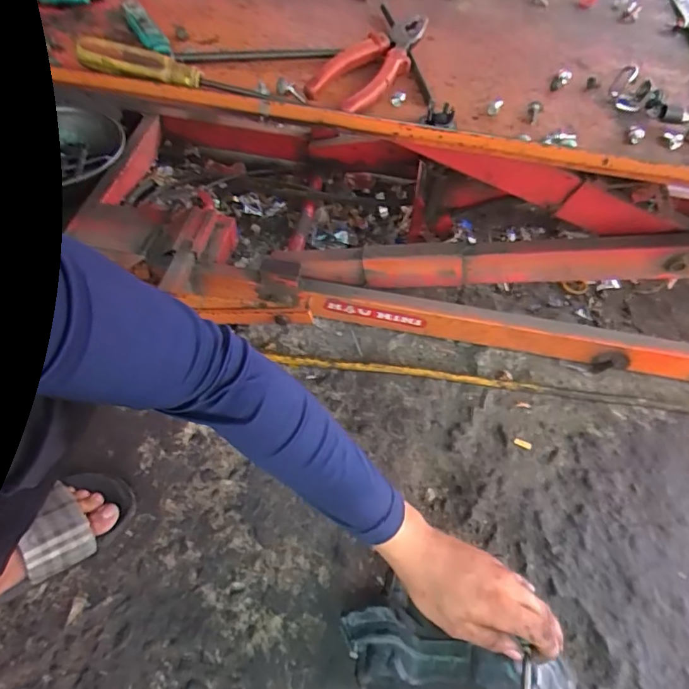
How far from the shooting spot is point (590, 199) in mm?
664

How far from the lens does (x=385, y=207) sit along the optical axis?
973 millimetres

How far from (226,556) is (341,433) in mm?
322

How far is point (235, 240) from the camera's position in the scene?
920 millimetres

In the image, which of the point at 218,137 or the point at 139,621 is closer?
the point at 139,621

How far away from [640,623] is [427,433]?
355 millimetres

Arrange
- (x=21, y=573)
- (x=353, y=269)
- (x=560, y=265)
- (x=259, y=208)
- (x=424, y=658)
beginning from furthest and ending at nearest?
(x=259, y=208)
(x=353, y=269)
(x=560, y=265)
(x=21, y=573)
(x=424, y=658)

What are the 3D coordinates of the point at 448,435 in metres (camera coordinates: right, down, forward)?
(0.161, 0.140, 0.771)

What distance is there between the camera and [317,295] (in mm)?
808

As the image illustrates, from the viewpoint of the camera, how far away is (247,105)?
45.7 cm

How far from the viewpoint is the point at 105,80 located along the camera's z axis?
1.528 ft

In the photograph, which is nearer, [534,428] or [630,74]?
[630,74]

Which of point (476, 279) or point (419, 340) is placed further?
point (419, 340)

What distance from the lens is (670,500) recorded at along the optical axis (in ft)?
2.372

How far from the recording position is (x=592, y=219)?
69.7cm

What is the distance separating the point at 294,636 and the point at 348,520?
0.870 feet

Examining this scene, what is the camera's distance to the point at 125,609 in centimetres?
60.6

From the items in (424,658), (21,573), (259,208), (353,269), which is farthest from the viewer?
(259,208)

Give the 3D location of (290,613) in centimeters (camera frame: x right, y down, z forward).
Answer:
(-6.6, 33.0, 61.5)

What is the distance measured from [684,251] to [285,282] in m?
0.557

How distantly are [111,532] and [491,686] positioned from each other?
46.9 cm

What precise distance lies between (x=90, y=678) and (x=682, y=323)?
1048 mm

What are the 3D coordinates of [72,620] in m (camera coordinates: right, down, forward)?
(-0.322, 0.327, 0.594)
